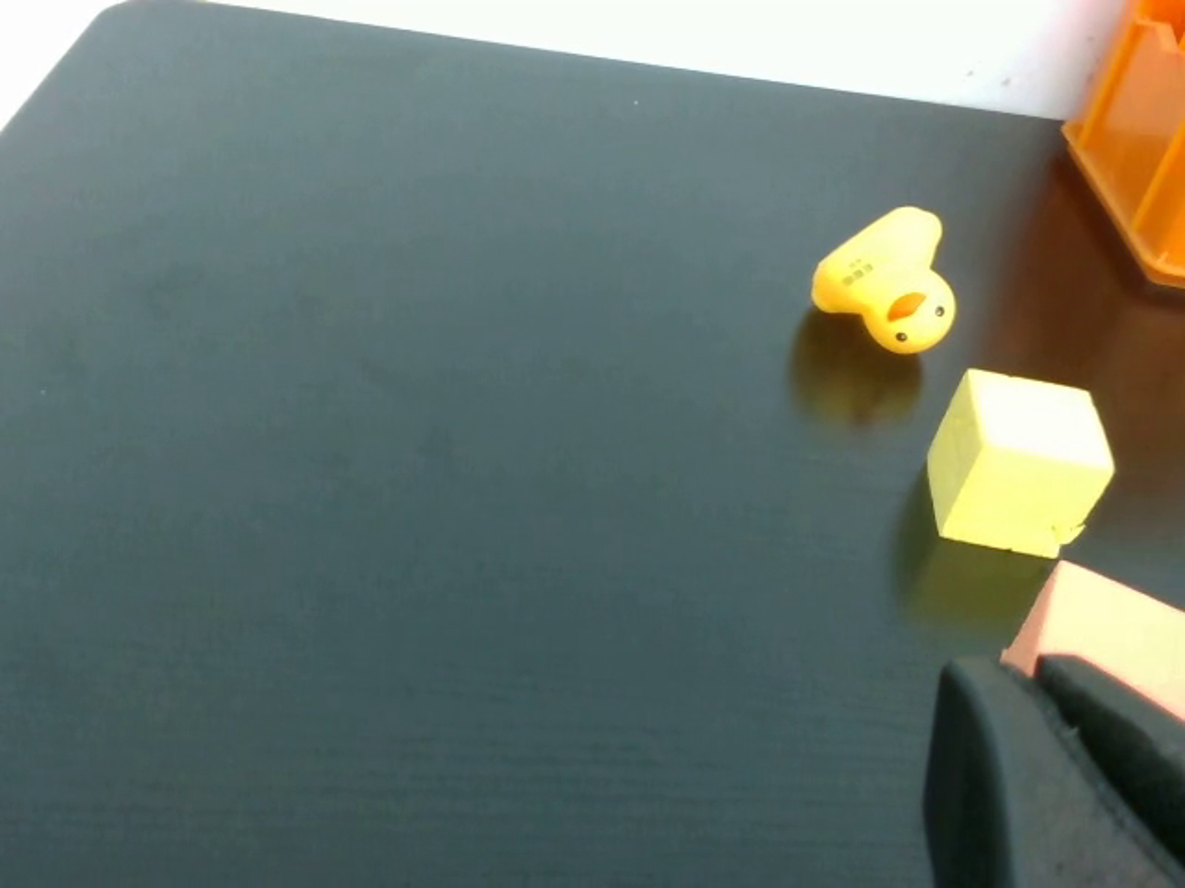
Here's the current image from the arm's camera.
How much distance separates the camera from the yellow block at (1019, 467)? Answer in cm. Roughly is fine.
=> 31 centimeters
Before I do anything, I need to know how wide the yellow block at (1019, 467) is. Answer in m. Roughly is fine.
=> 0.05 meters
